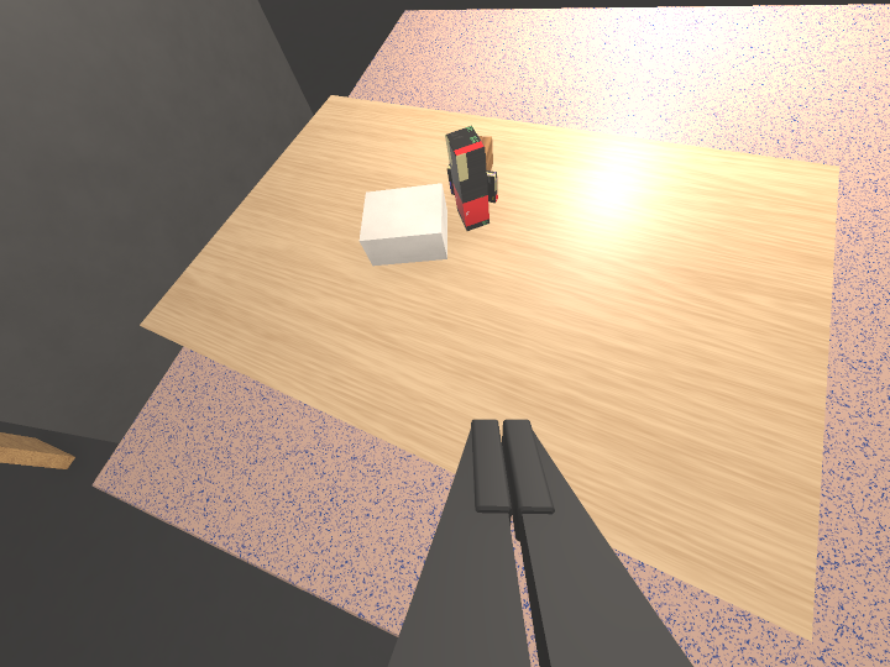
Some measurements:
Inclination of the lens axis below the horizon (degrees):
62 deg
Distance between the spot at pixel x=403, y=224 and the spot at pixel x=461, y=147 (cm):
8.9 cm
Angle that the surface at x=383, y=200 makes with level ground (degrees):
0 deg
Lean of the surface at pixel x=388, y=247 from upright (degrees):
0 deg
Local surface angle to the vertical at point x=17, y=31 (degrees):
0 deg
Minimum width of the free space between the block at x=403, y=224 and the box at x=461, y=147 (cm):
1.1 cm
